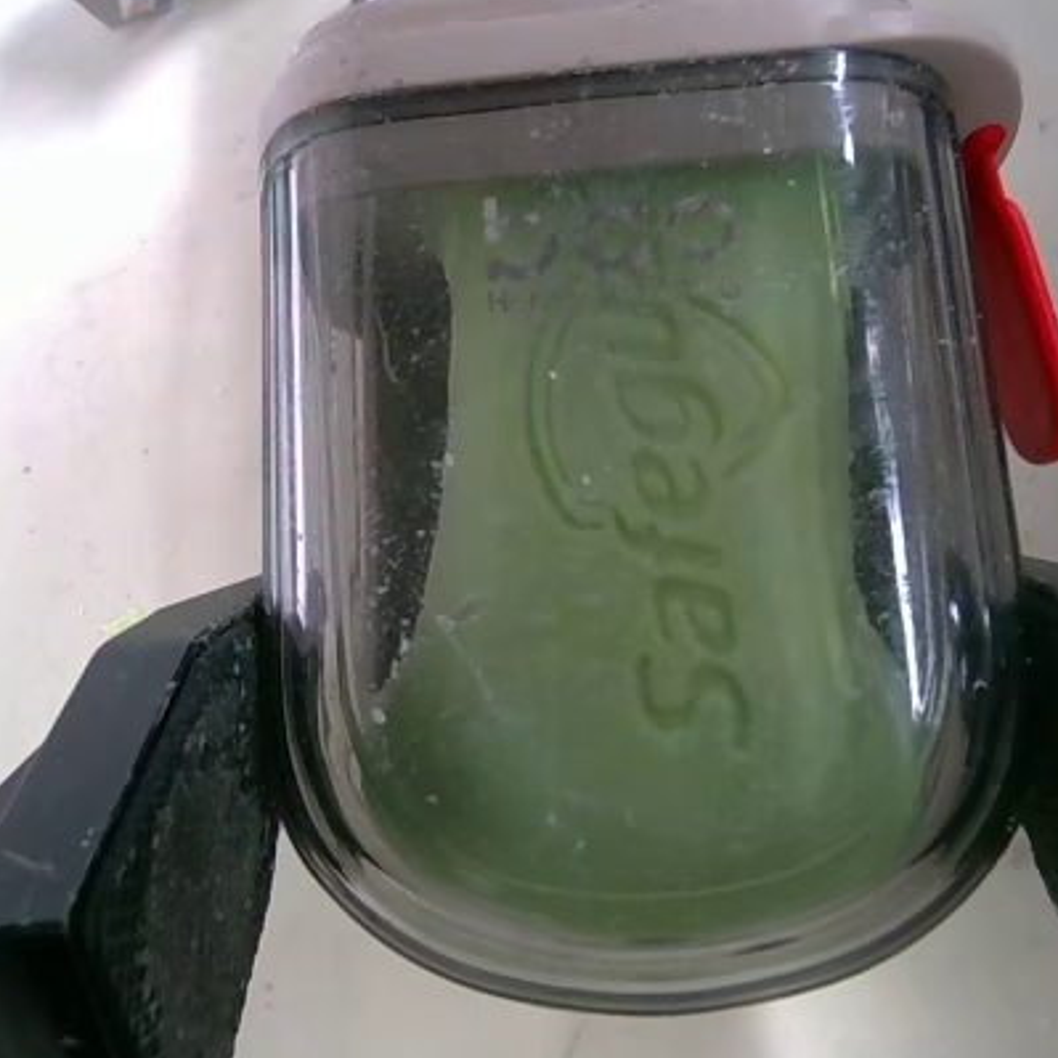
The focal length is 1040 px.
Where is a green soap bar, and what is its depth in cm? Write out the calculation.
Location: (640, 733)
Opposite edges: (588, 177), (657, 938)
Size in the image = √((657 − 588)² + (938 − 177)²) = 764 px
True size ≈ 6.1 cm
Depth = focal length × true size / size in the image = 1040 × 6.1 / 764 = 8.3 cm
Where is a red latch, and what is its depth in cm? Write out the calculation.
Location: (1027, 353)
Opposite edges: (975, 134), (1054, 459)
Size in the image = √((1054 − 975)² + (459 − 134)²) = 334 px
True size ≈ 3.1 cm
Depth = focal length × true size / size in the image = 1040 × 3.1 / 334 = 9.7 cm
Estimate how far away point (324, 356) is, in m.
0.090
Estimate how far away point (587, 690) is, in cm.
8.1
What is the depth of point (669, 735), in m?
0.080
